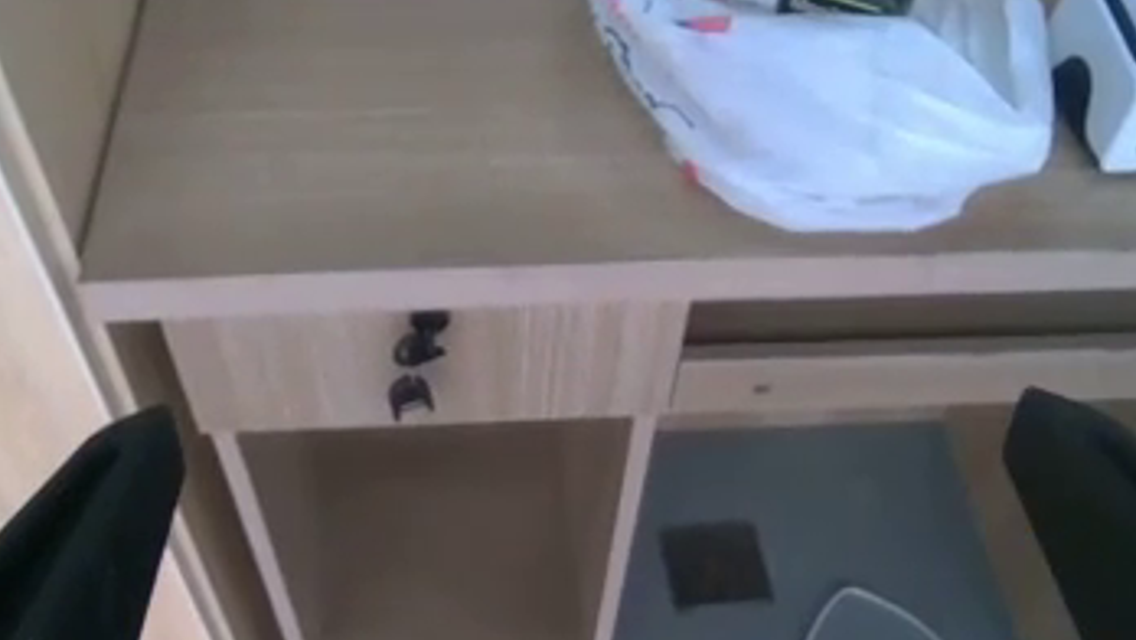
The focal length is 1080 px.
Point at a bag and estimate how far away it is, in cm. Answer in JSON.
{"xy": [840, 119], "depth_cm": 53.0}
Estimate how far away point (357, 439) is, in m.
1.17
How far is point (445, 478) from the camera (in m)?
1.15
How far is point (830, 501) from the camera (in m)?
1.29
